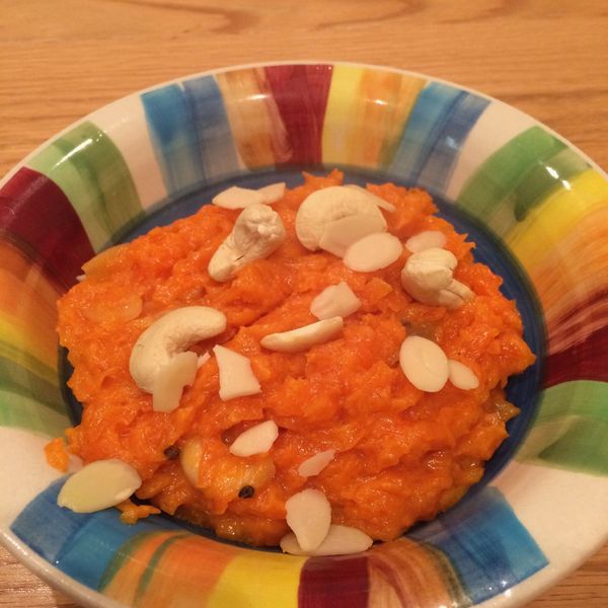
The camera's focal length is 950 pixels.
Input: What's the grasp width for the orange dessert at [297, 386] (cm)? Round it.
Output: 11 centimeters
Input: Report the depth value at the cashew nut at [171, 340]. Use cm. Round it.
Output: 22 centimeters
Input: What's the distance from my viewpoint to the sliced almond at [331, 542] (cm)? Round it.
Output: 21 centimeters
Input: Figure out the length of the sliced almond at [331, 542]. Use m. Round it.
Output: 0.02 meters
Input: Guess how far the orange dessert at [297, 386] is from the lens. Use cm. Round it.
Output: 21 centimeters
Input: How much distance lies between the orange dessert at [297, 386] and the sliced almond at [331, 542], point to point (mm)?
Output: 35 millimeters
